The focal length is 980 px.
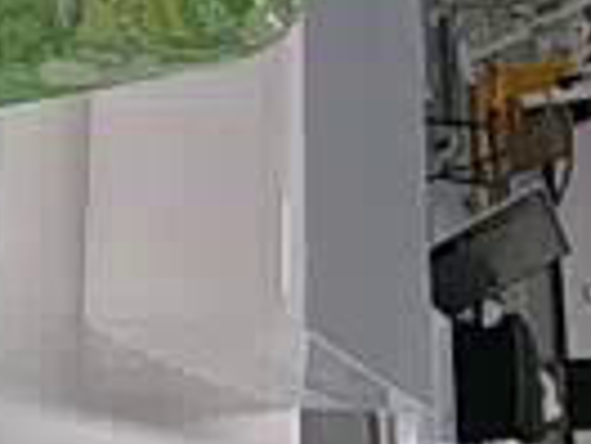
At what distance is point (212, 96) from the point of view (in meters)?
0.39

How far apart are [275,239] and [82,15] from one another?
11.1 centimetres

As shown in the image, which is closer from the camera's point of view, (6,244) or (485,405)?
(6,244)

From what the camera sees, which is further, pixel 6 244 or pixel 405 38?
pixel 405 38

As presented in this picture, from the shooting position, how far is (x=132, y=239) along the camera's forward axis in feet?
1.28

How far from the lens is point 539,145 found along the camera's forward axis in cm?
491.7

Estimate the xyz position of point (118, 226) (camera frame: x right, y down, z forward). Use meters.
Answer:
(-0.072, 0.002, 0.396)

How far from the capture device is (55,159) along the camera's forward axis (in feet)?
1.28

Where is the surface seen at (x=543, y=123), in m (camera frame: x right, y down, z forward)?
(1.233, -0.482, 4.907)

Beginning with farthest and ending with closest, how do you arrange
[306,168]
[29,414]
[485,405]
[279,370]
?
[485,405] → [306,168] → [279,370] → [29,414]

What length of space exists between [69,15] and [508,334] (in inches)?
53.48

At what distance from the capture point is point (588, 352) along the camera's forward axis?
707.7cm

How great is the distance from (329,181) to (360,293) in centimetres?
8.5

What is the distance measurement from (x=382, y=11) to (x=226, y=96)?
1.107 feet

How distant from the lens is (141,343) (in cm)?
39.2

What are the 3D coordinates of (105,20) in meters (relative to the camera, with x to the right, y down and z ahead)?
(-0.056, -0.058, 0.290)

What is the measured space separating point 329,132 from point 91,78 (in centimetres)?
38.2

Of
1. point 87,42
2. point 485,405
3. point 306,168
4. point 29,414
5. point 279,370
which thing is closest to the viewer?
point 87,42

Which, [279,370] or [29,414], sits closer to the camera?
[29,414]

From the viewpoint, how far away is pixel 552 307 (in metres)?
7.19

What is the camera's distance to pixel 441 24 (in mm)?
5059

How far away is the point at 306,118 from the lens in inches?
27.41

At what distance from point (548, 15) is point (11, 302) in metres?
4.81
